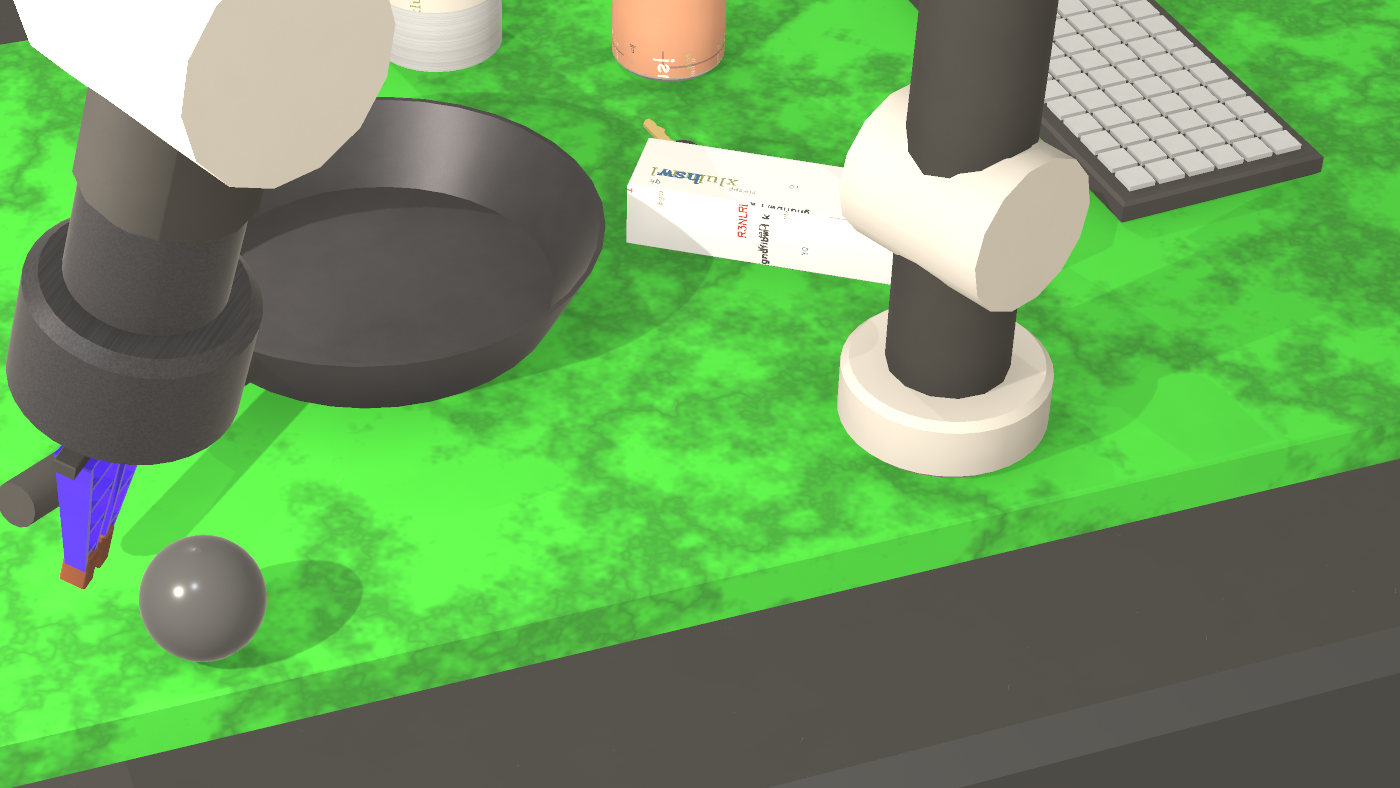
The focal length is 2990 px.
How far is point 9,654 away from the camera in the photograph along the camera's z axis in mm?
1347

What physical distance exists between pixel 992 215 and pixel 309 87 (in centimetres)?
51.7

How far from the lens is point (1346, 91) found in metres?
1.748

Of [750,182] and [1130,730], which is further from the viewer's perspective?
[750,182]

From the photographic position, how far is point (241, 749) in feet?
7.032

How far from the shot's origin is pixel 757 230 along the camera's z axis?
5.196ft

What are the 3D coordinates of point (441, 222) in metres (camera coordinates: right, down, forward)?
(-0.139, -0.093, 1.613)

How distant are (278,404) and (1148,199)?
0.489 meters

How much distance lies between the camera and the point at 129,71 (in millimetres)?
892

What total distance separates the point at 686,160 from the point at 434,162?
0.141m

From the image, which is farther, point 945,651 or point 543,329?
point 945,651

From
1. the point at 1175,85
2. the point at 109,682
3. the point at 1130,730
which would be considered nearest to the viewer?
the point at 1130,730

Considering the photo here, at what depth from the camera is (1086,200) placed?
55.63 inches

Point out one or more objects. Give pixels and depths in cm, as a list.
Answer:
- pan [405,265]: 158.1 cm

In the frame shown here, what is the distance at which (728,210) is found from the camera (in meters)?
1.580

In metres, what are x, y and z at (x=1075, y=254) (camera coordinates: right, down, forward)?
(0.203, -0.075, 1.613)

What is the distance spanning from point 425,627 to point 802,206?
341mm

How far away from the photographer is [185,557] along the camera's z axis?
51.89 inches
